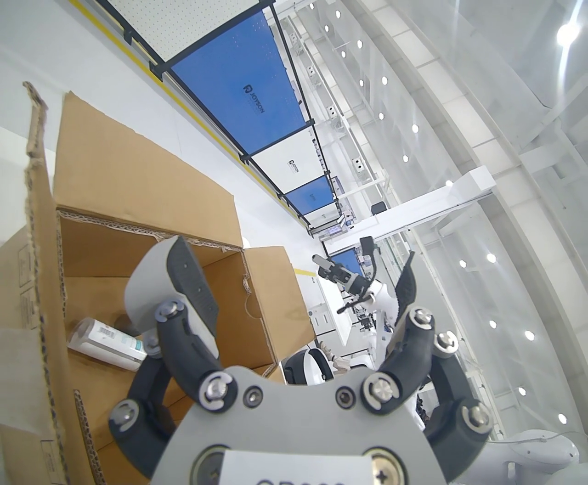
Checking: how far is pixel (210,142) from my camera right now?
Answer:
7.7 ft
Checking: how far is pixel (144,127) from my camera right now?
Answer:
4.8 ft
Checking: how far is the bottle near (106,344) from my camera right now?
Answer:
0.9 ft
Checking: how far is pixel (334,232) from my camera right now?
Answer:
20.1 ft
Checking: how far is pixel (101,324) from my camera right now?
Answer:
0.9 ft
